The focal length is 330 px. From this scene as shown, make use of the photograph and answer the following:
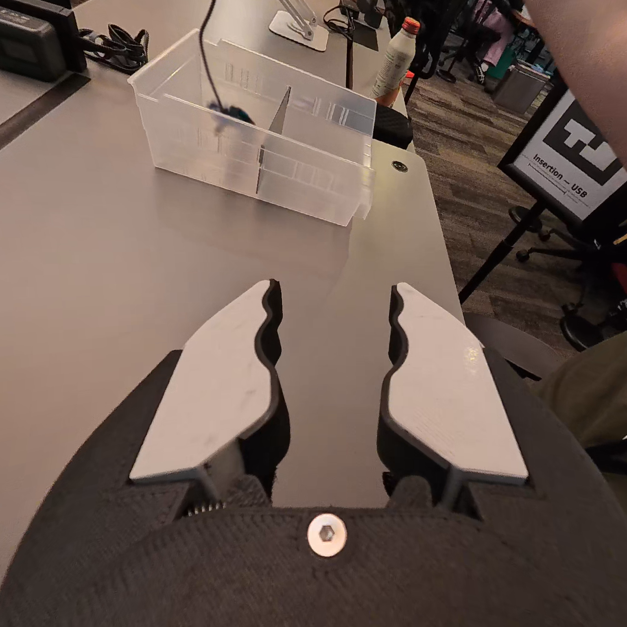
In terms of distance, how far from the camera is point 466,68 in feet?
12.767

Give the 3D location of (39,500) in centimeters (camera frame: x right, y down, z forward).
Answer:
(-17.6, 12.1, 23.0)

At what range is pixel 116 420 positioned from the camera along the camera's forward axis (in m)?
0.076

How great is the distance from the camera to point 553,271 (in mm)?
1877

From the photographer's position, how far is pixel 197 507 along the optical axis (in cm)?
6.5

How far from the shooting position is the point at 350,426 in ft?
1.010

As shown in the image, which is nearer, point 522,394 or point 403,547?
point 403,547

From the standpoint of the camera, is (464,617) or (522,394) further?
(522,394)

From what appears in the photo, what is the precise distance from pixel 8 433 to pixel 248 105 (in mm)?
517

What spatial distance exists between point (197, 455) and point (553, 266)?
2.413 m

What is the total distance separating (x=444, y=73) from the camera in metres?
3.418

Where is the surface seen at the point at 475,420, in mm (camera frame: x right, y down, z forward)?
(36, 23, 70)

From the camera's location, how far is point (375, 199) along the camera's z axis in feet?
1.764

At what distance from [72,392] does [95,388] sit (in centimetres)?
1.4

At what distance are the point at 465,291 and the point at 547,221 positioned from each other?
183.4 centimetres

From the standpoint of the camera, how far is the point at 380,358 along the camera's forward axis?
36.0 cm

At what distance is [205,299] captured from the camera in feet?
1.135

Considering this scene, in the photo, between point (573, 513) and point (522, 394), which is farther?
point (522, 394)

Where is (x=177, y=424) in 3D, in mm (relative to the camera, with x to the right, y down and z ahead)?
(-29, 24, 74)

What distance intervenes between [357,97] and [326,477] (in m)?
0.528

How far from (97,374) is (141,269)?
11.6cm
